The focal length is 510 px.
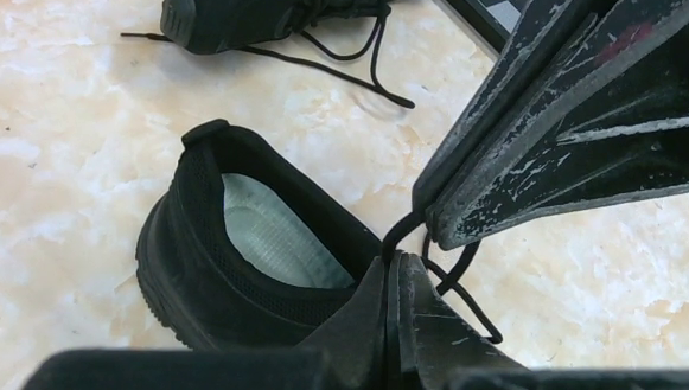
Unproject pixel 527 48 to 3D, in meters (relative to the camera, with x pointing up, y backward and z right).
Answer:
(0.034, -0.114, 0.042)

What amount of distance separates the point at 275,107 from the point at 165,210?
15.9cm

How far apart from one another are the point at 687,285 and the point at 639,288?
5.3 centimetres

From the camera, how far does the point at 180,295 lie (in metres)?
0.244

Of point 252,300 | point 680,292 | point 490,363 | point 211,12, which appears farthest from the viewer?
point 680,292

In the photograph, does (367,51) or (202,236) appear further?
(367,51)

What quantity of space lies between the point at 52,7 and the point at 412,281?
376 millimetres

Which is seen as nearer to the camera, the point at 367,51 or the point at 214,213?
the point at 214,213

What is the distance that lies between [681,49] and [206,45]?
10.93 inches

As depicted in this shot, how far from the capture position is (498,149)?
0.113m

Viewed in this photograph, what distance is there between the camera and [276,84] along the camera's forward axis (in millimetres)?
396

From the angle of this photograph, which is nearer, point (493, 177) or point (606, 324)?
point (493, 177)

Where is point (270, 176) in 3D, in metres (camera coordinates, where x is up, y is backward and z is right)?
(0.009, -0.246, -0.034)

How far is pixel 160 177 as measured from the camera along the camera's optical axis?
333mm

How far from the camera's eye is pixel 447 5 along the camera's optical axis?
50.6 centimetres

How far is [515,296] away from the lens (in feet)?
1.146

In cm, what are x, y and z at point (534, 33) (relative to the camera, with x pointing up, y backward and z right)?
(3.7, -11.4, 4.4)

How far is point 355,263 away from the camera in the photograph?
0.827 feet

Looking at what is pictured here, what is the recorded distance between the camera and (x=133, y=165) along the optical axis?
13.11 inches

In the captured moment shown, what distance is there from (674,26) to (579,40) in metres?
0.019

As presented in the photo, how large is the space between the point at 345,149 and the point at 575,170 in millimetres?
260

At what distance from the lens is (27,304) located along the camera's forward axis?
27.7 cm

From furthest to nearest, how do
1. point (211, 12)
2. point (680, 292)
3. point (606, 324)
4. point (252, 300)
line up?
point (680, 292)
point (606, 324)
point (211, 12)
point (252, 300)
